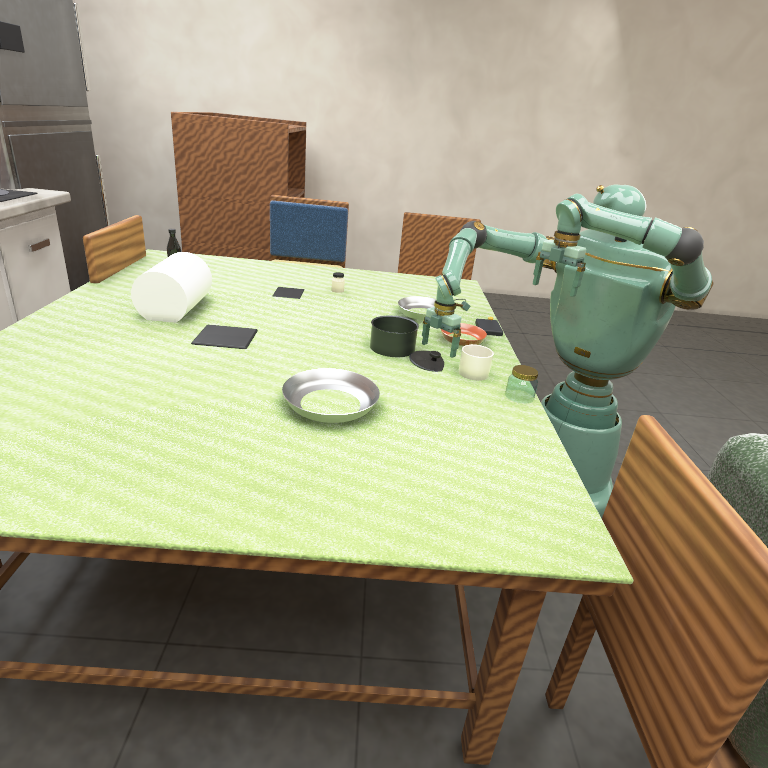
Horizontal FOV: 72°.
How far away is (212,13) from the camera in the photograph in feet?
13.937

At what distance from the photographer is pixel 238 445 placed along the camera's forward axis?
1210 millimetres

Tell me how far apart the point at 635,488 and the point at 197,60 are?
488.1cm

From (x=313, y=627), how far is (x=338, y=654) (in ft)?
0.414

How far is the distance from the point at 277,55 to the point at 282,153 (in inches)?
52.49

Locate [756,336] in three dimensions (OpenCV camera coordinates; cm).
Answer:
(344.5, -43.9, 484.4)

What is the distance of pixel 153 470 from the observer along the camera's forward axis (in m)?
1.102

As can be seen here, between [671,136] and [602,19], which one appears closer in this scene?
[602,19]

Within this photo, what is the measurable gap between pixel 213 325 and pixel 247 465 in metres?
0.819

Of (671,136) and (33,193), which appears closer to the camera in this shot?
(33,193)

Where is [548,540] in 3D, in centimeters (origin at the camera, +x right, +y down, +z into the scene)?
(32.2, 30.6, 102.6)

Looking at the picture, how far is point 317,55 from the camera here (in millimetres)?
4373

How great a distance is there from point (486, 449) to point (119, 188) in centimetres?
490.9

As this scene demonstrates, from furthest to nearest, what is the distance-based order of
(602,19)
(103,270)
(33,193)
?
(602,19) > (33,193) > (103,270)

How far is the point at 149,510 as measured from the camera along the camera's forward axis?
997mm

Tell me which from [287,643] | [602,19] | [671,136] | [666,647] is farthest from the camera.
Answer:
[671,136]

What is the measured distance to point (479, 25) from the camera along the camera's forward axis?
4.267 meters

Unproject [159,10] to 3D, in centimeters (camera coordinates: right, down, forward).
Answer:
(-181.9, -302.6, 424.3)

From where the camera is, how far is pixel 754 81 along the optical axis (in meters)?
4.427

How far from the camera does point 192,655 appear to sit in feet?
5.193

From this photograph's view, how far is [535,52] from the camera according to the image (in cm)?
434.8

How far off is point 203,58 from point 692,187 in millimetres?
4468

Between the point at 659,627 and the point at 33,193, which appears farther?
the point at 33,193
